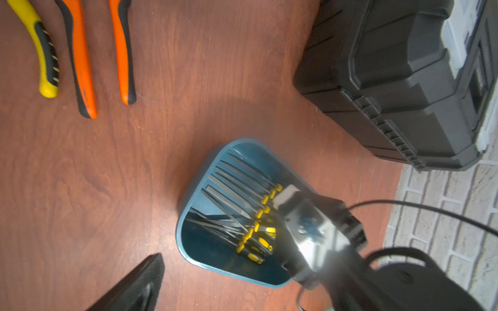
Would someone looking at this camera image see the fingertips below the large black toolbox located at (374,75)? Yes.
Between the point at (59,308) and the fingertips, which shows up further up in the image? The fingertips.
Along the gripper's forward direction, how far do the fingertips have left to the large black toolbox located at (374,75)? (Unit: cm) 17.1 centimetres.
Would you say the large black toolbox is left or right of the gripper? Right.
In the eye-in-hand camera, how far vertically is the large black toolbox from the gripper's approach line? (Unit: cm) Up by 7.7 centimetres.
